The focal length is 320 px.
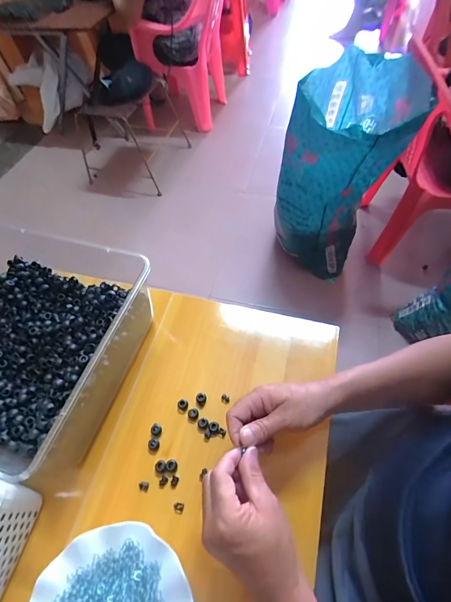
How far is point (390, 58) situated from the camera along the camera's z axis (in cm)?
81.9

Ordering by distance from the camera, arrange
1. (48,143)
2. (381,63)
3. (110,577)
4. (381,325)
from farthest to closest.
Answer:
(48,143) > (381,325) > (381,63) > (110,577)

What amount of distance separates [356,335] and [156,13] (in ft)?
5.024

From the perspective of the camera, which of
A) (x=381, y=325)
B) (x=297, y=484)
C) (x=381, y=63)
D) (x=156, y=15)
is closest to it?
(x=297, y=484)

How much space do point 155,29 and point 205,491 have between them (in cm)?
175.4

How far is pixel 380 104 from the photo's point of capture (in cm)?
93.1

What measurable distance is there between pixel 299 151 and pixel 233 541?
2.760ft

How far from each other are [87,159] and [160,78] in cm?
60.2

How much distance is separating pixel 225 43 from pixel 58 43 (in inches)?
46.41

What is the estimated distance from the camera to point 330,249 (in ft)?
3.743

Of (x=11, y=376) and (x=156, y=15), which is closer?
(x=11, y=376)

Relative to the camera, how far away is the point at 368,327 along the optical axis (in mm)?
1029

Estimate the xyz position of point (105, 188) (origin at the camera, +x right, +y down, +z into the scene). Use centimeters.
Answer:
(-59.3, -55.5, 158.5)

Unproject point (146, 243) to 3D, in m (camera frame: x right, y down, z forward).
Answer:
(-0.423, -0.305, 1.714)

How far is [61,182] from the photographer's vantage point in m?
1.490

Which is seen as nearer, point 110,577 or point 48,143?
point 110,577

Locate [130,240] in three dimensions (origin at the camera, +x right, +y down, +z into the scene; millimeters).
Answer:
(-494, -316, 1671)

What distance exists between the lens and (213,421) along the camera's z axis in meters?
0.464

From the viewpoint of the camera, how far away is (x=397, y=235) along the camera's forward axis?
110.9cm

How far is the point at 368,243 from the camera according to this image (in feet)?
4.492

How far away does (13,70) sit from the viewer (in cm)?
164.4

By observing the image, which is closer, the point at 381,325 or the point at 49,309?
the point at 49,309

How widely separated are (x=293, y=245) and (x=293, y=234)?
62 millimetres
